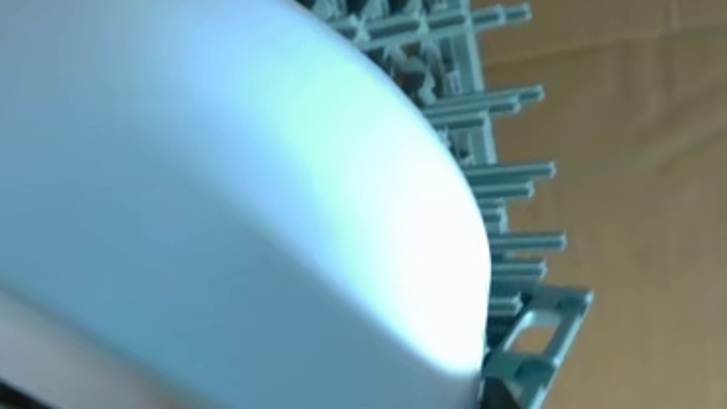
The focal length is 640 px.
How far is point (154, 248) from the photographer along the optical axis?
73 mm

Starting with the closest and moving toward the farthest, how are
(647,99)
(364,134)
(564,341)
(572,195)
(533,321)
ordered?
(364,134) < (564,341) < (533,321) < (647,99) < (572,195)

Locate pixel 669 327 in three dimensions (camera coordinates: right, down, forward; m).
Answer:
(0.270, 0.109, 0.538)

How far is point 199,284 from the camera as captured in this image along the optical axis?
7.3 centimetres

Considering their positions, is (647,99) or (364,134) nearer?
(364,134)

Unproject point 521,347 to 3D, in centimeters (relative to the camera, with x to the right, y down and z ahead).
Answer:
(11.3, 10.2, 44.7)

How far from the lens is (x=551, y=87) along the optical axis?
0.529 meters

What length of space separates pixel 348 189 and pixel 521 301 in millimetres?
413

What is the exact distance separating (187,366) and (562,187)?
51.7 cm

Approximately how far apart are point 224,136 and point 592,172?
0.500 metres

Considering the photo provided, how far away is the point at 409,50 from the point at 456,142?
0.292 ft

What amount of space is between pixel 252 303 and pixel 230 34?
0.124 feet

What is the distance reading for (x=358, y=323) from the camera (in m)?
0.078

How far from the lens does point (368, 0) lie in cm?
37.5

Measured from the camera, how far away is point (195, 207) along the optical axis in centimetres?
7.5

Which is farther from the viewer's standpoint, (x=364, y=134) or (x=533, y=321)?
(x=533, y=321)

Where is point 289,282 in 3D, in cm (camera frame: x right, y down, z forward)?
(-0.8, 0.9, 7.6)

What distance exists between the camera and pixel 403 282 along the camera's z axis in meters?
0.084

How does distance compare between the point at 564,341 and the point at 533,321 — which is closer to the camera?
the point at 564,341

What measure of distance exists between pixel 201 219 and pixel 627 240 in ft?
1.714

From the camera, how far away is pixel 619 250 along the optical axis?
1.770ft

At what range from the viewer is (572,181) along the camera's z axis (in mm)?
543

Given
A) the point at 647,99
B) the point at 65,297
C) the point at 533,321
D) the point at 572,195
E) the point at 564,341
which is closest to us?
the point at 65,297
